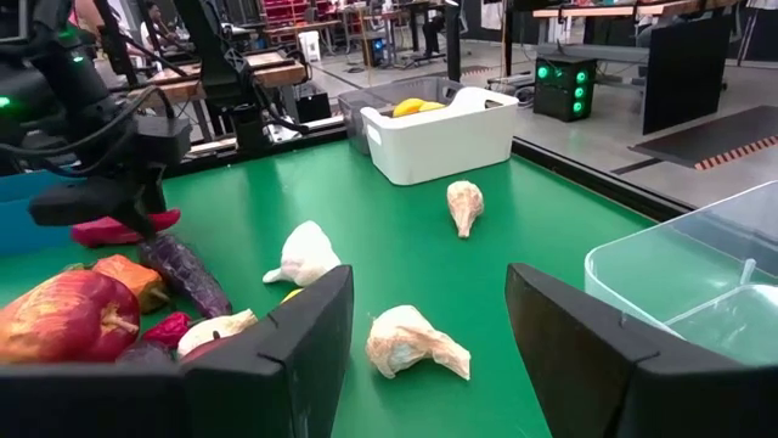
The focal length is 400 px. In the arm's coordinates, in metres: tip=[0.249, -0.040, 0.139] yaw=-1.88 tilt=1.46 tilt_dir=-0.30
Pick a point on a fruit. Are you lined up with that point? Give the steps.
Fruit: at (68, 323)
Where the gripper would land if lowered straight down: below the image
Gap right in the image: about -0.230 m
Gap up in the image: about 0.108 m
Image right, in the arm's axes = (cos(yaw), sin(yaw)) = (cos(-1.88), sin(-1.88)) = (-0.304, -0.953)
Image up, in the arm's axes = (-sin(yaw), cos(yaw)) = (0.953, -0.304)
Move = gap right * image right + gap up * image up = -0.230 * (-0.304, -0.953) + 0.108 * (0.953, -0.304) = (0.173, 0.186) m
Target = tip + move = (0.249, -0.040) + (0.173, 0.186) = (0.422, 0.146) m
Distance to move = sqrt(0.173^2 + 0.186^2) = 0.254 m
Lined up (within 0.02 m)? 0.254 >= 0.02, so no
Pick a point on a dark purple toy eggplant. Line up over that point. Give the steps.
Dark purple toy eggplant: at (165, 254)
Where the gripper would land if lowered straight down: below the image
Gap right in the image: about -0.224 m
Gap up in the image: about 0.215 m
Image right, in the arm's axes = (cos(yaw), sin(yaw)) = (cos(-1.88), sin(-1.88)) = (-0.304, -0.953)
Image up, in the arm's axes = (-sin(yaw), cos(yaw)) = (0.953, -0.304)
Move = gap right * image right + gap up * image up = -0.224 * (-0.304, -0.953) + 0.215 * (0.953, -0.304) = (0.273, 0.148) m
Target = tip + move = (0.249, -0.040) + (0.273, 0.148) = (0.522, 0.108) m
Distance to move = sqrt(0.273^2 + 0.148^2) = 0.311 m
Already lined up (within 0.02 m)? 0.311 >= 0.02, so no
